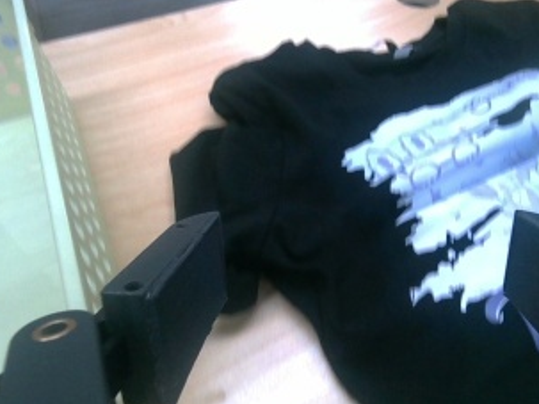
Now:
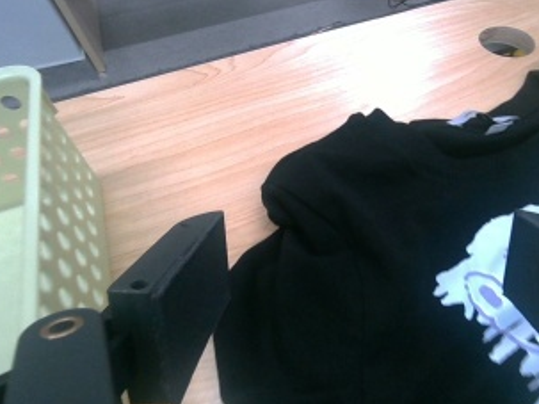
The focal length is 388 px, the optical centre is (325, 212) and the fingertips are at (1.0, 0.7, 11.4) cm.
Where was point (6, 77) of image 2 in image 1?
out of view
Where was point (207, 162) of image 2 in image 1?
[166, 87]
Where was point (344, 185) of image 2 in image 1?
[276, 89]
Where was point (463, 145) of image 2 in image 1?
[374, 65]
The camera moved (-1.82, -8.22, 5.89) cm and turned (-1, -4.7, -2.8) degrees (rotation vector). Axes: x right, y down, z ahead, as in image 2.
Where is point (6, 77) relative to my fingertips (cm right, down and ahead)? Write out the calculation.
Match in image 1: out of view, so can't triangulate
Depth by eye ≈ 19.8 cm
Right of the camera ≈ -16.5 cm
Down from the camera ≈ -7.0 cm
Offset = (right, down, depth) - fingertips = (-16.5, -7.0, 19.8) - (1.0, 0.7, 11.4) = (-17.5, -7.7, 8.4) cm
If I closed now, would that point be between the fingertips? no
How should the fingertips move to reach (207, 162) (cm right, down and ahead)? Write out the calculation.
Match in image 1: (166, 87)
Lens distortion: small
Without the rotation = (166, 87) rotated by (1, 4.7, 2.8) degrees = (207, 77)
Shift in y = 77 - 162 = -85 px
Pixels from centre = 77 - 212 = -135 px
Depth = (focal length × move down - pixels from centre × move ahead) / shift = (388 × (-8.22) - (-135) × 5.89) / (-85) = (-3189.36 - (-795.15)) / (-85) = -2394.21 / (-85) = 28.2 cm
Right of the camera = (x - centre x) × depth / focal length = (207 - 325) × 28.2 / 388 = -8.6 cm
Down from the camera = (y - centre y) × depth / focal length = (162 - 212) × 28.2 / 388 = -3.6 cm
Offset = (right, down, depth) - fingertips = (-8.6, -3.6, 28.2) - (1.0, 0.7, 11.4) = (-9.6, -4.3, 16.8) cm
If I closed now, would that point be between the fingertips? no
